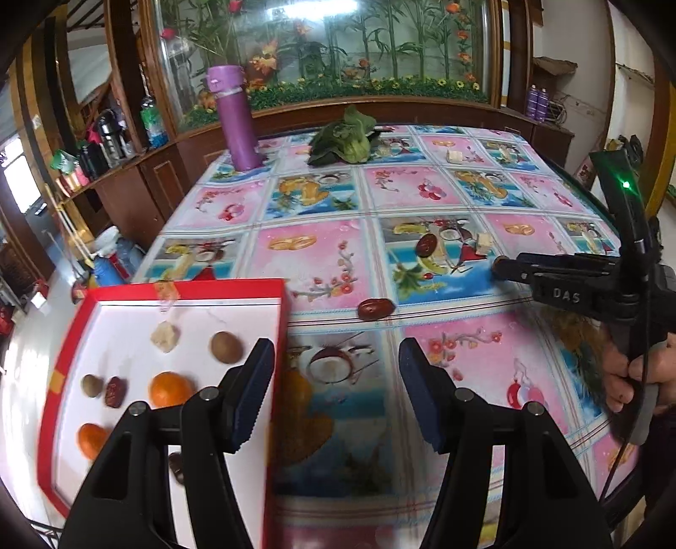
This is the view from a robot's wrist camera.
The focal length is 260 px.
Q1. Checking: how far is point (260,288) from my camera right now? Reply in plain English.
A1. From the viewpoint of this photo, point (260,288) is 208 millimeters away.

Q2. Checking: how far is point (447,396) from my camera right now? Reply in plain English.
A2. From the viewpoint of this photo, point (447,396) is 74 millimeters away.

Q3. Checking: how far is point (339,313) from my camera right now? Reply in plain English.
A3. From the viewpoint of this photo, point (339,313) is 220 millimeters away.

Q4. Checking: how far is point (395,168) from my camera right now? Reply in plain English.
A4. From the viewpoint of this photo, point (395,168) is 404 millimeters away.

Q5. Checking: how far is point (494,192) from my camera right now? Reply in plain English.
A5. From the viewpoint of this photo, point (494,192) is 340 millimeters away.

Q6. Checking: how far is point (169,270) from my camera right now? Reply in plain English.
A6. From the viewpoint of this photo, point (169,270) is 271 millimeters away.

